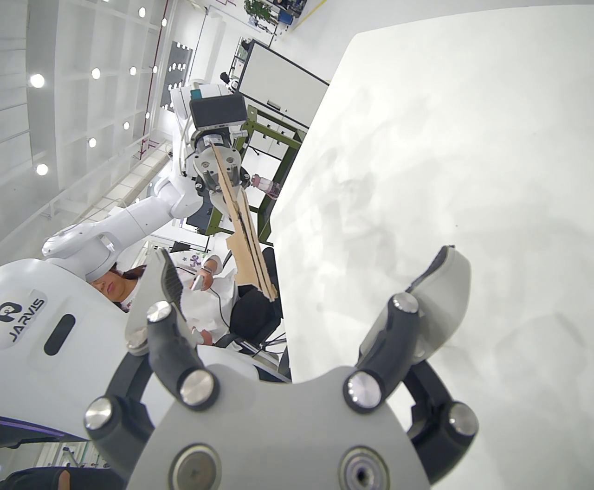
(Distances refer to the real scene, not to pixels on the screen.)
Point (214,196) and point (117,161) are 692.8 centimetres apart.
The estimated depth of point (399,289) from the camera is 25.7 centimetres.
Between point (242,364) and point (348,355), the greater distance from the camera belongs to point (242,364).
